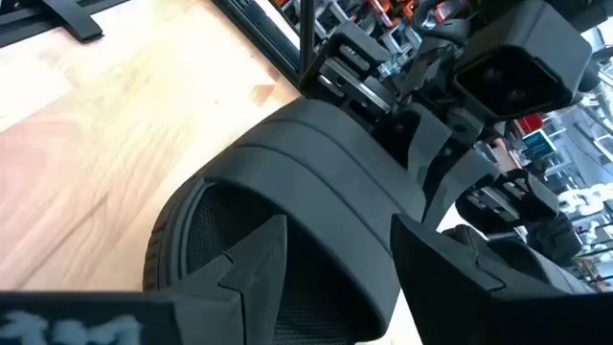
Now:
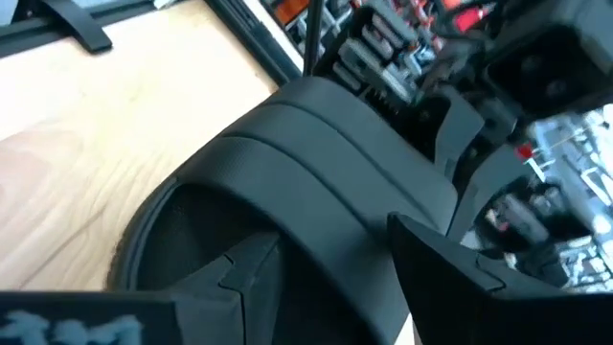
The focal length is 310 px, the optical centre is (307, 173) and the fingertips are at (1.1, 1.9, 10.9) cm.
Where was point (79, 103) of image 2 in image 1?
[73, 91]
